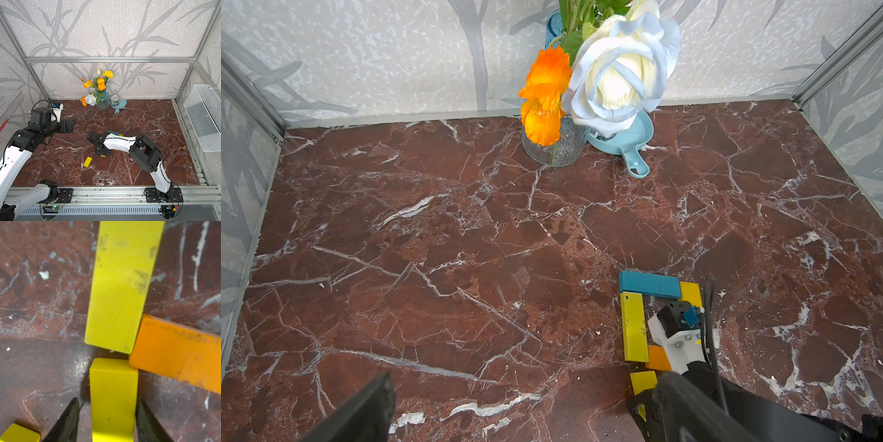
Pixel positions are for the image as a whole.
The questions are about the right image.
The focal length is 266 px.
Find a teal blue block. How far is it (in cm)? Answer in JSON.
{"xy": [649, 283], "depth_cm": 40.7}
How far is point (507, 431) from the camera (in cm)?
32.8
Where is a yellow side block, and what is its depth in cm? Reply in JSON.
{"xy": [689, 292], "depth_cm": 40.8}
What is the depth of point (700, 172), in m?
0.528
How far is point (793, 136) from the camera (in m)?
0.595
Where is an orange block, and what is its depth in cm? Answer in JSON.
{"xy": [657, 358], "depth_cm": 36.4}
